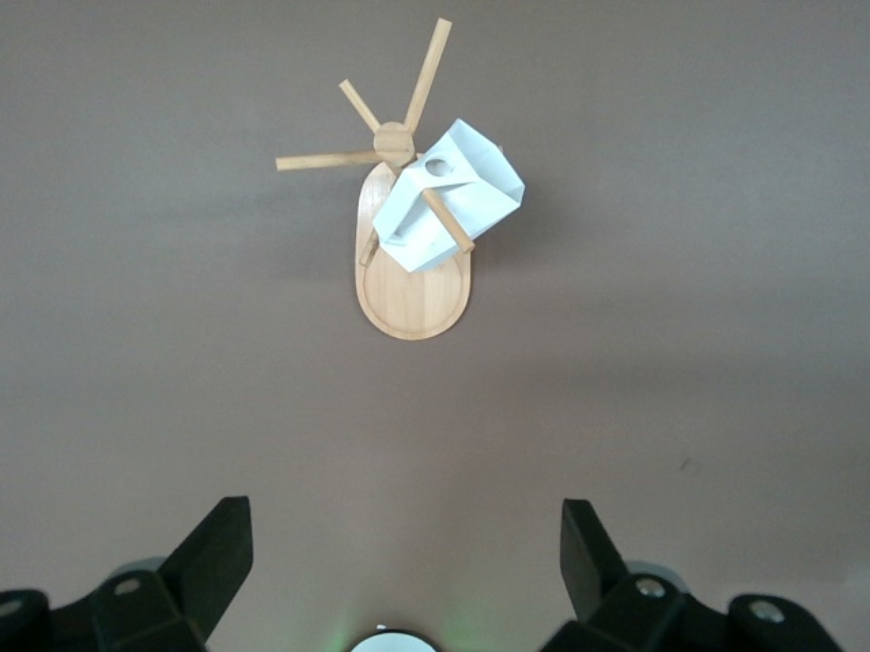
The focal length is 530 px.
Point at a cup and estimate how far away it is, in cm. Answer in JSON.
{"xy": [456, 204], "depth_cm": 38.4}
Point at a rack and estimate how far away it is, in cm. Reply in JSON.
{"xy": [415, 291], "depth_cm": 63.7}
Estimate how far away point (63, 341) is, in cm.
65.9
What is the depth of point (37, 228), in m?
0.632
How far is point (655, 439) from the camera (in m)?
0.680
